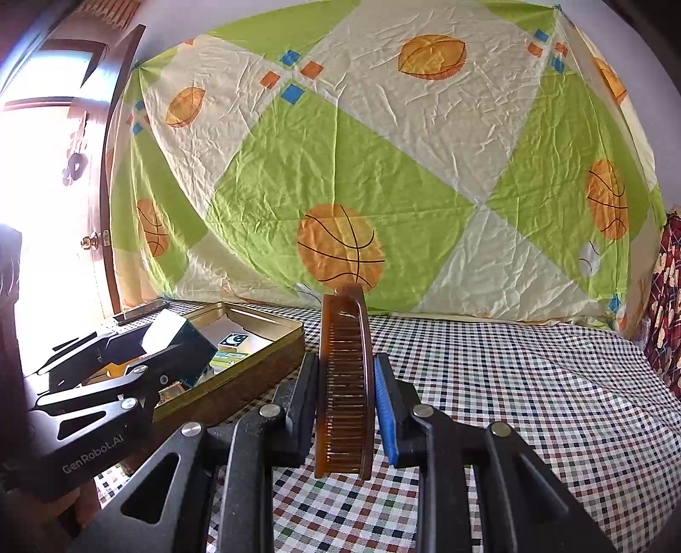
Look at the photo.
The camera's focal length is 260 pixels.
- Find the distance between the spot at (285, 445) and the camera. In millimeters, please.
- 67 mm
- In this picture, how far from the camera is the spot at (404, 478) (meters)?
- 0.160 m
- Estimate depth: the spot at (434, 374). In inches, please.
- 11.7 in
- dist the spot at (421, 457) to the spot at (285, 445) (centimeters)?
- 4.0 cm
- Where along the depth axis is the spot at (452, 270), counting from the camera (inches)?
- 15.9 in
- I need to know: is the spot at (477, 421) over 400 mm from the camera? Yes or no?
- No
